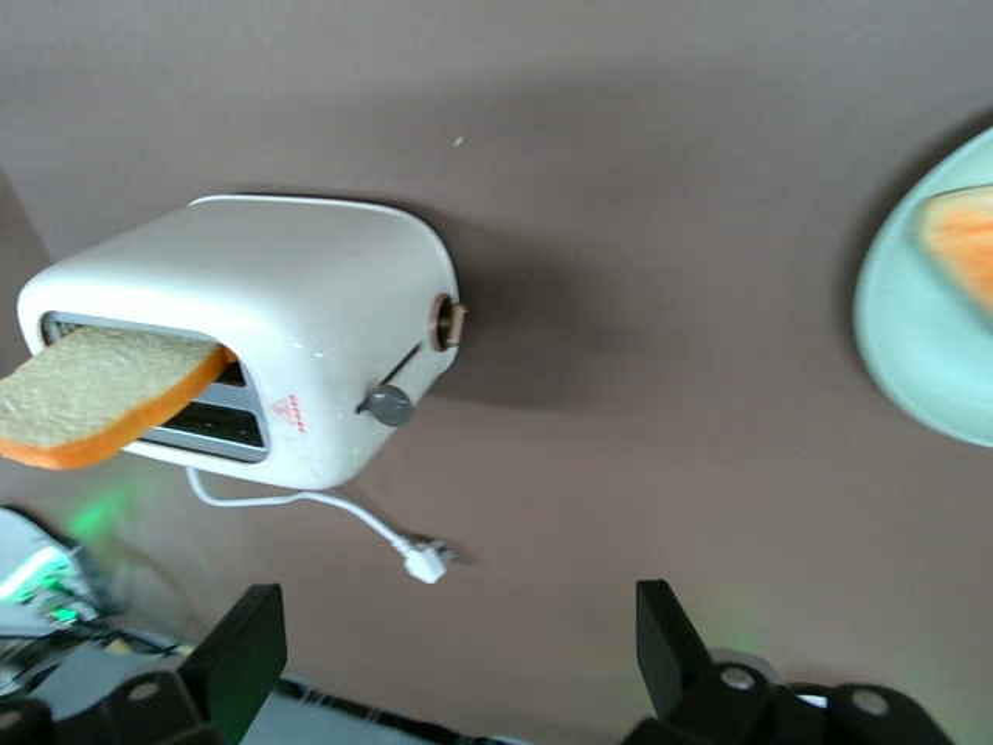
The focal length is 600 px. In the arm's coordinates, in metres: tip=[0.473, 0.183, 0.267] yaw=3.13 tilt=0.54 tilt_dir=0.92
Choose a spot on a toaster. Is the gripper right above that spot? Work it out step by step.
Toaster: at (295, 295)
Going straight down, the gripper lands at: (634, 239)
Gap right in the image: about -0.144 m
Gap up in the image: about 0.006 m (measured parallel to the ground, though from here the point appears below the landing spot)
Image right, in the arm's axes = (cos(yaw), sin(yaw)) = (cos(3.13), sin(3.13)) = (-1.000, 0.012)
Image up, in the arm's axes = (-sin(yaw), cos(yaw)) = (-0.012, -1.000)
Move = gap right * image right + gap up * image up = -0.144 * (-1.000, 0.012) + 0.006 * (-0.012, -1.000) = (0.144, -0.008) m
Goal = tip + move = (0.473, 0.183) + (0.144, -0.008) = (0.617, 0.175) m
Distance to move = sqrt(0.144^2 + (-0.008)^2) = 0.144 m
Lined up (within 0.02 m)? 0.144 >= 0.02, so no
